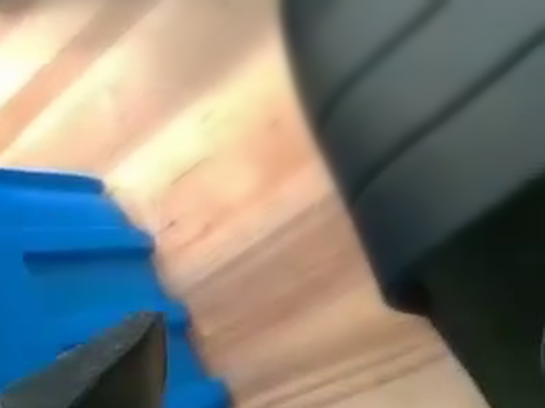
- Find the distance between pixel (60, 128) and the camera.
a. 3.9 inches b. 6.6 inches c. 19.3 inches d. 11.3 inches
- d
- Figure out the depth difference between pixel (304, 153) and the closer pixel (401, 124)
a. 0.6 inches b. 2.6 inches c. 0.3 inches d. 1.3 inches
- b
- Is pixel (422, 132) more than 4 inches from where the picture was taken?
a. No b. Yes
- b
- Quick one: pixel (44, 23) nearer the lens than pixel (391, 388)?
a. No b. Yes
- a
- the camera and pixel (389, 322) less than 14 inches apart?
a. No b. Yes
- b
